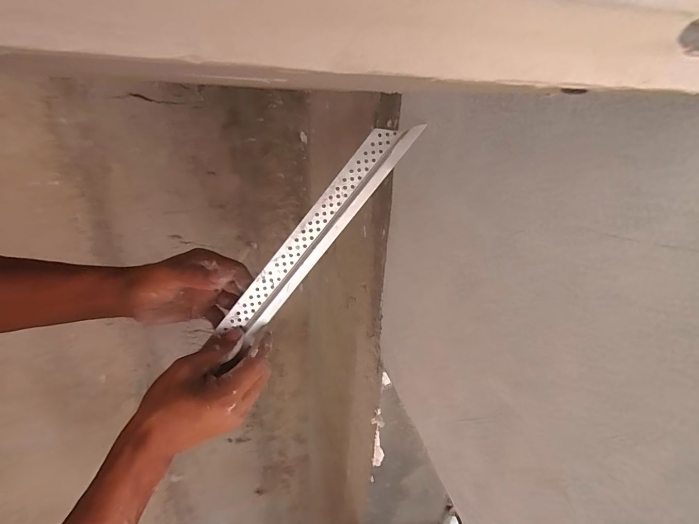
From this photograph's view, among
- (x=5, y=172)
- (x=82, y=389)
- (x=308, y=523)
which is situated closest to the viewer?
(x=5, y=172)

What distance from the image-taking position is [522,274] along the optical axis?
22.4 cm

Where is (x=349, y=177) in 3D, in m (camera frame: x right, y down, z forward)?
(0.000, -0.084, 0.349)

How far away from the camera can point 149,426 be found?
0.303 m

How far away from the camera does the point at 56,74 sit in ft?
2.590

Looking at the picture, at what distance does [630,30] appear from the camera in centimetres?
8.8

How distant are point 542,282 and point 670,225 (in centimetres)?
7.2

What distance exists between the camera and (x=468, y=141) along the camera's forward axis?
0.270 metres

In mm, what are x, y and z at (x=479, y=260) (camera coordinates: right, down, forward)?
(98, -1, 265)

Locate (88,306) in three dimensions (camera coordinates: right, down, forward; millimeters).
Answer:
(-258, 44, 349)

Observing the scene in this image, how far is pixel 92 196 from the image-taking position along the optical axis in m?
0.906

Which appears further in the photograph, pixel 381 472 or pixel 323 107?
pixel 323 107

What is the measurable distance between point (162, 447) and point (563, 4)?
0.380 meters

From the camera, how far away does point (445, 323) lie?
12.62 inches

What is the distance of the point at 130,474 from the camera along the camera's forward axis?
0.966ft

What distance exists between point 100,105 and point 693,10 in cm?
104.7

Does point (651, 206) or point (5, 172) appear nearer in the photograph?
point (651, 206)

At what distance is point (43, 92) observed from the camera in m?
0.802

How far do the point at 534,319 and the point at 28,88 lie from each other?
1105 millimetres

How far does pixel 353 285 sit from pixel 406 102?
0.337 m

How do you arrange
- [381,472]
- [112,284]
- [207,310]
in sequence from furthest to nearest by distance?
[381,472] > [207,310] > [112,284]

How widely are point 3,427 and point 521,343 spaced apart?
1577mm

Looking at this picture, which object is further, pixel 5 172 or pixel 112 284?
pixel 5 172
